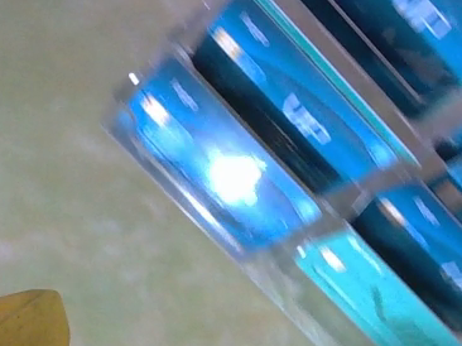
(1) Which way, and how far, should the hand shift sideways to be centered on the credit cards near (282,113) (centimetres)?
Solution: 1.3 cm to the left.
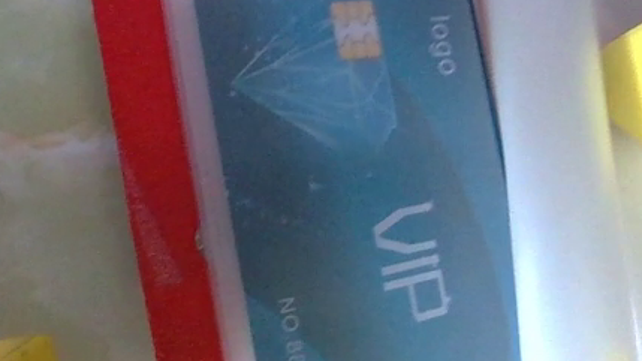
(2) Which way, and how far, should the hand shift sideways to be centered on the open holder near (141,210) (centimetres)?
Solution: 3.5 cm to the left.
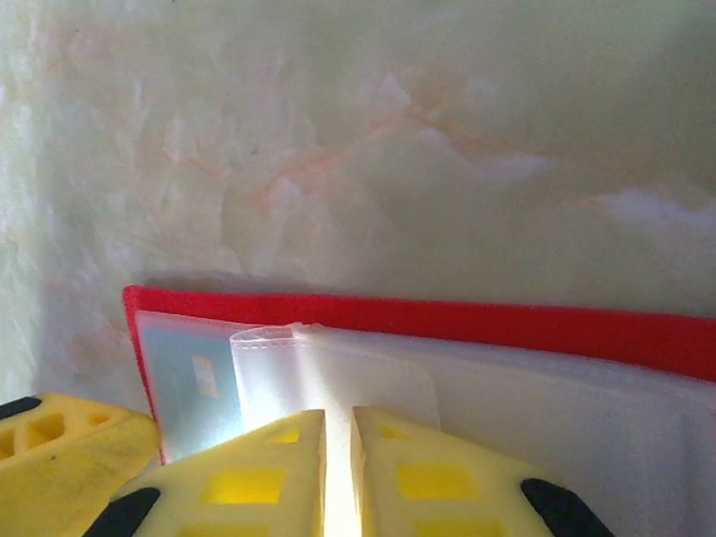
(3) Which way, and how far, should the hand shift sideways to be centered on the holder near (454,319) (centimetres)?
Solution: 2.0 cm to the right.
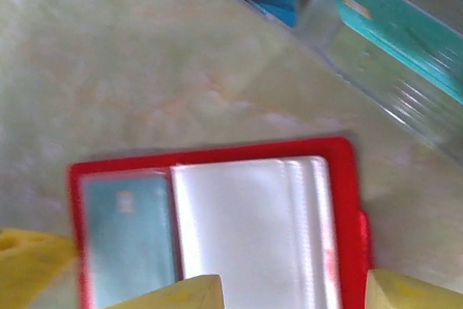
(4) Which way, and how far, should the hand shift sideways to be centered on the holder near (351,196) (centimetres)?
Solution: 2.4 cm to the right.
